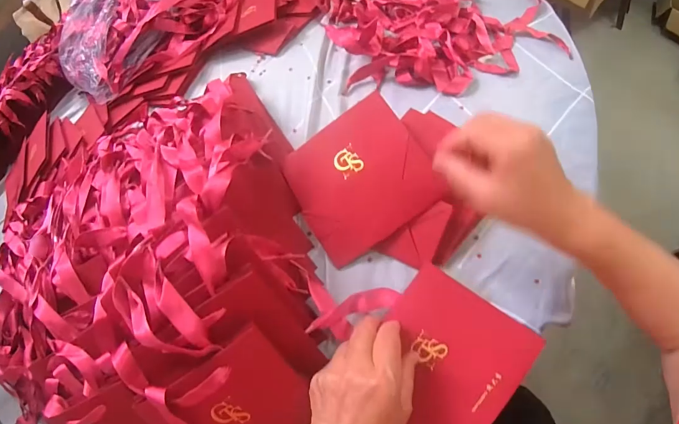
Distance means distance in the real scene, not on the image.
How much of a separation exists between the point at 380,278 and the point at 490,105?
270 mm

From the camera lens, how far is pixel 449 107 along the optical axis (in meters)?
0.464

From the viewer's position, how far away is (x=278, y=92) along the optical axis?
52.5cm

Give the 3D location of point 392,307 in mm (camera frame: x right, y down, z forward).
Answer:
(48, 89, 345)

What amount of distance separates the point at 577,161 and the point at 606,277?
0.688ft

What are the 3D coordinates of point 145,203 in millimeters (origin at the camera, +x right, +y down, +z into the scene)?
(-187, -6, 333)

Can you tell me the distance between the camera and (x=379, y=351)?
0.281m

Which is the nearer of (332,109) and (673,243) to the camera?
(332,109)

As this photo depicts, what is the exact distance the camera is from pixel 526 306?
33.1cm

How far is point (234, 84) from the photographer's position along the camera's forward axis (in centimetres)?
49.3

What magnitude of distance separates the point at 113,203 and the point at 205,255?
0.179m

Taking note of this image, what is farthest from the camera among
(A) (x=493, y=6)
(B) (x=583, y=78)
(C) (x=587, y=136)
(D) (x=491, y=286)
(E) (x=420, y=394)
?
(A) (x=493, y=6)

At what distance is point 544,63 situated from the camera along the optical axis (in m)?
0.481

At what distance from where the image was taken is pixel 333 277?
382 millimetres

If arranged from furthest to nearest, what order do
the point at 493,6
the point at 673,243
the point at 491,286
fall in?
the point at 673,243, the point at 493,6, the point at 491,286

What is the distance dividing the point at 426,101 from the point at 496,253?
8.77 inches

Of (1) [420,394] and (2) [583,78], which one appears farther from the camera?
(2) [583,78]

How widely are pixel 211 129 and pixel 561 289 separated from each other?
39.9 cm

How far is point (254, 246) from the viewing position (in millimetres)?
307

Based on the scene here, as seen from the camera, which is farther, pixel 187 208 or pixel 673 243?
pixel 673 243

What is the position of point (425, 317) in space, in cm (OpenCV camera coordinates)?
(7.6, 9.7, 33.3)

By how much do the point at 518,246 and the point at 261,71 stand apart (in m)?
0.445

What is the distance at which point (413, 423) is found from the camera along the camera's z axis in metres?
0.296
